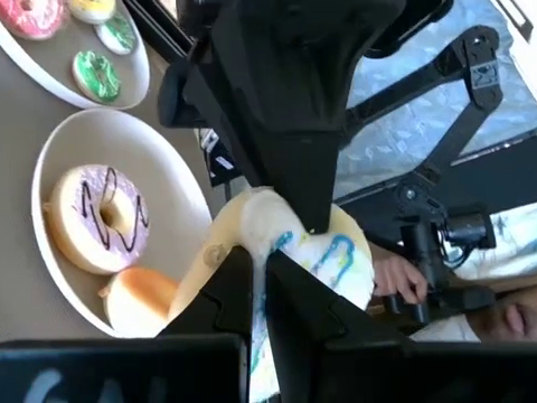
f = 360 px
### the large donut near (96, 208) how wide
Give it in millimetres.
~77mm

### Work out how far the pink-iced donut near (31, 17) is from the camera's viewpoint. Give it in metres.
~0.297m

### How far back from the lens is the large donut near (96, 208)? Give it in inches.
~10.4in

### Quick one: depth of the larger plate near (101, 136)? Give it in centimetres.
~32.3cm

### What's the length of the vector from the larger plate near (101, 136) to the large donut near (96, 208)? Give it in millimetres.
~89mm

